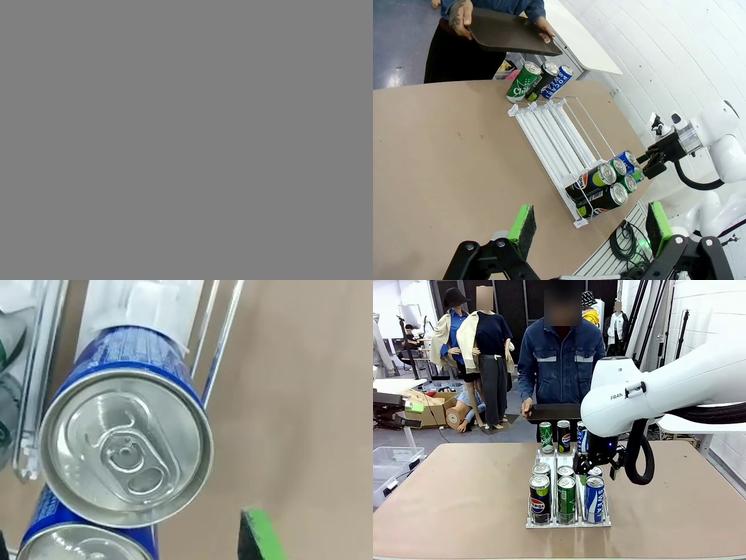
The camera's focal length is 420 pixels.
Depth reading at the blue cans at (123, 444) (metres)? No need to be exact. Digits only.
0.12
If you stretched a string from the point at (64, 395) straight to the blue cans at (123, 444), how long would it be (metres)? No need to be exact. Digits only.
0.02
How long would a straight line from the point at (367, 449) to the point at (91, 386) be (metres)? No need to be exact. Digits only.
0.25
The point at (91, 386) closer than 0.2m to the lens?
yes
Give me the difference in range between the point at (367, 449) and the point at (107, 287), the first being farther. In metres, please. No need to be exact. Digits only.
0.07
